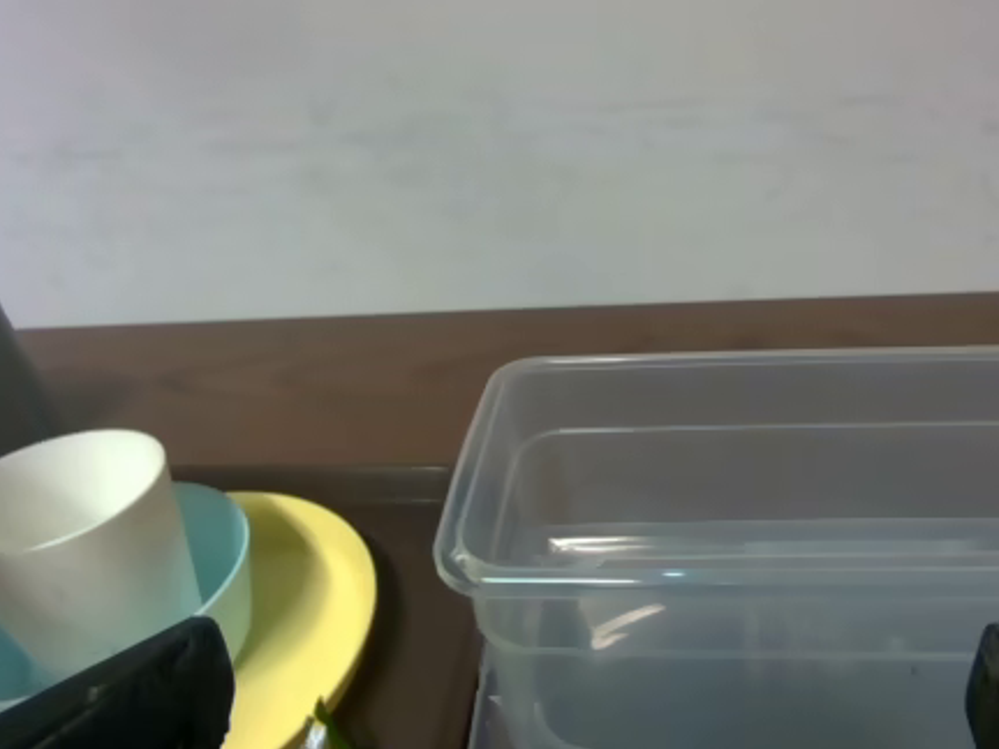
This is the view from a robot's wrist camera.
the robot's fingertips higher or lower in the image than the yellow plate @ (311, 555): lower
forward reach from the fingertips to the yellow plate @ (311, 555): 22 centimetres
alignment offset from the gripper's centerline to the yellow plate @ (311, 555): 13 centimetres to the left, 13 centimetres down
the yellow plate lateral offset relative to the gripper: 13 centimetres to the left
